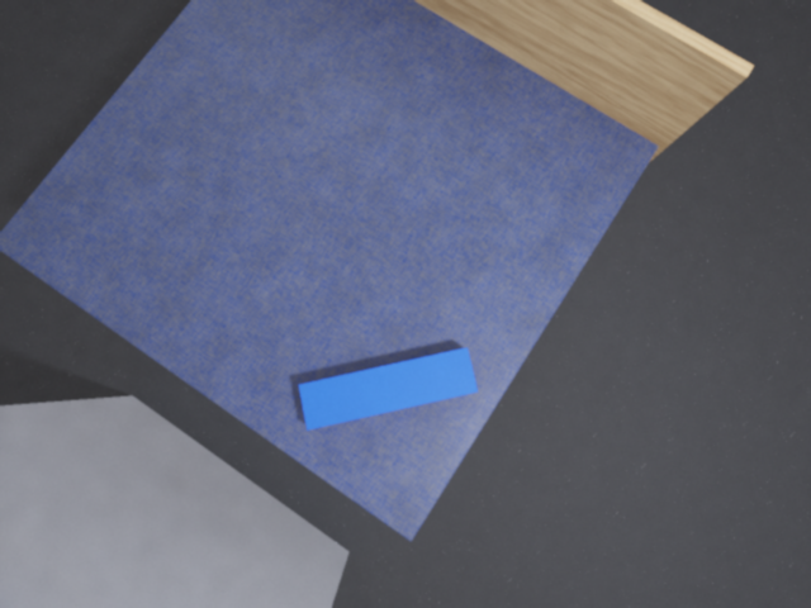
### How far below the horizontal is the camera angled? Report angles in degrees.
81°

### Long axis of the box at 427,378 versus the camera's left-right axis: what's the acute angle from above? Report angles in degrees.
12°

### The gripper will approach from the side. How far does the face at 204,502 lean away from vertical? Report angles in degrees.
0°

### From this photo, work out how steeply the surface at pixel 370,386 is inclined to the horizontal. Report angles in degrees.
0°

